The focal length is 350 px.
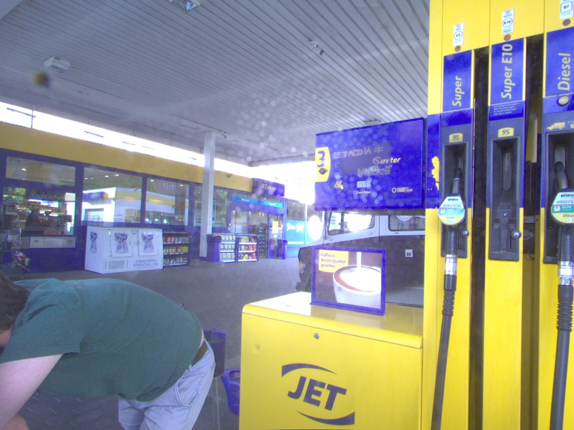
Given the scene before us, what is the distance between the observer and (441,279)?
4.90 m

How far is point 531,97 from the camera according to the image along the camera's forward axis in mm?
1167

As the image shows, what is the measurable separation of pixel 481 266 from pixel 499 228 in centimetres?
403

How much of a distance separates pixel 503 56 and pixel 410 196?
549mm

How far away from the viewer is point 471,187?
1249mm

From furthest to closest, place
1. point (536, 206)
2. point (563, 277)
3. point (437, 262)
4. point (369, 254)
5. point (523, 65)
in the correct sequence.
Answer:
1. point (369, 254)
2. point (437, 262)
3. point (563, 277)
4. point (523, 65)
5. point (536, 206)

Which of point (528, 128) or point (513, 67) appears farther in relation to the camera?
point (528, 128)

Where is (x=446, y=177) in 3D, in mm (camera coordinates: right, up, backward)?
(642, 140, -1339)

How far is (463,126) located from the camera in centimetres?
132

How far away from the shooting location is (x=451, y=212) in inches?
45.6

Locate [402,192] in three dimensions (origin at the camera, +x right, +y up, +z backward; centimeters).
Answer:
(42, 8, -120)

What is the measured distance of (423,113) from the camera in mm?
1202

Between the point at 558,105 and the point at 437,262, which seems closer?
the point at 558,105

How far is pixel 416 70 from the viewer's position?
3.72 ft

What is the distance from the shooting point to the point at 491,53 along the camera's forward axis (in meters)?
1.08

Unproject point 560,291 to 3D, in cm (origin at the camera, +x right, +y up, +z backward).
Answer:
(332, -88, -396)

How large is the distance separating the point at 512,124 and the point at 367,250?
454 centimetres

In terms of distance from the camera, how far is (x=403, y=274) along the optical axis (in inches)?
206

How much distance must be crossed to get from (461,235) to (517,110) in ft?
1.53

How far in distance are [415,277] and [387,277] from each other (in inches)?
17.4

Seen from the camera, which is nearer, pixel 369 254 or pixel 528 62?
pixel 528 62

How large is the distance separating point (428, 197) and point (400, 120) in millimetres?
295

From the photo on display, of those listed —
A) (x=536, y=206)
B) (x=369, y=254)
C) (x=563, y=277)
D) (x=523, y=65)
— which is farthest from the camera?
(x=369, y=254)
